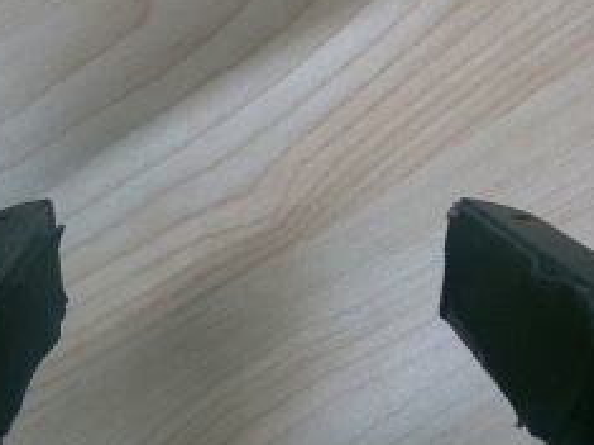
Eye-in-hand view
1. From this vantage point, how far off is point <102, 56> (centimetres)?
Point <102, 56> has a depth from the camera of 14.2 centimetres.
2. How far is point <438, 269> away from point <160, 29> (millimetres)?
Point <160, 29> lies at a distance from point <438, 269> of about 98 millimetres.
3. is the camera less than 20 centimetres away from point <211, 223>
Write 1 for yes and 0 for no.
1
